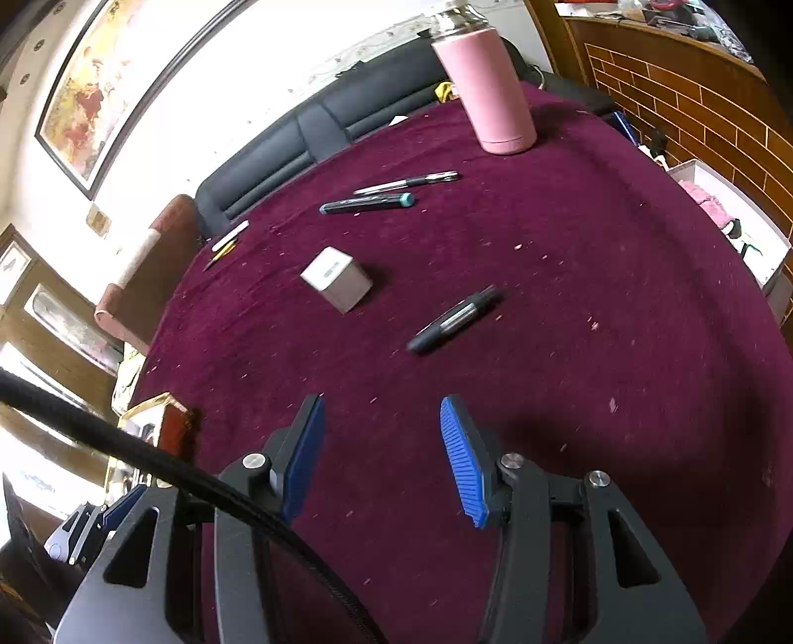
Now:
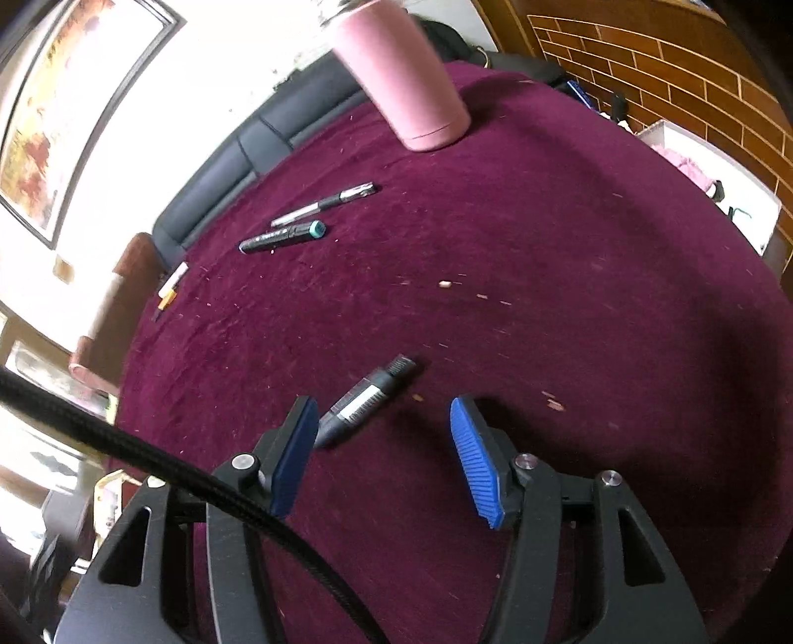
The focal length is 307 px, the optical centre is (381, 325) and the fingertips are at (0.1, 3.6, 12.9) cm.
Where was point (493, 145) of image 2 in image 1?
[556, 159]
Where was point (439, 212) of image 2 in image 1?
[513, 200]
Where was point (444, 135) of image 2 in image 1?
[516, 145]
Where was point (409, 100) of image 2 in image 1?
[493, 113]
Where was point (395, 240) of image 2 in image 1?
[478, 214]
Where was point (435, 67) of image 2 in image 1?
[517, 91]
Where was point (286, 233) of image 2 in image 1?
[375, 199]
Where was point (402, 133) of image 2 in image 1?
[483, 137]
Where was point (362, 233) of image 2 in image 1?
[449, 207]
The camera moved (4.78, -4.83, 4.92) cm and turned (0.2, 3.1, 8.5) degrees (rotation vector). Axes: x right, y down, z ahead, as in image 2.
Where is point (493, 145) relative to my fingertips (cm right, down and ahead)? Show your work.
Same point in image 1: (556, 159)
Lens distortion: too large to triangulate
Depth by eye ≈ 19.5 cm
Right of the camera ≈ 8.7 cm
Down from the camera ≈ -13.9 cm
Offset = (right, down, depth) − fingertips = (8.7, -13.9, 19.5) − (0.1, 3.6, 12.9) = (8.6, -17.5, 6.6) cm
If I closed now, would that point be between the fingertips? no
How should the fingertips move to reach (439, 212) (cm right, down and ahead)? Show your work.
Same point in image 1: (513, 200)
Lens distortion: too large to triangulate
Depth by eye ≈ 19.3 cm
Right of the camera ≈ 3.9 cm
Down from the camera ≈ -7.6 cm
Offset = (right, down, depth) − fingertips = (3.9, -7.6, 19.3) − (0.1, 3.6, 12.9) = (3.8, -11.2, 6.4) cm
If I closed now, would that point be between the fingertips? no
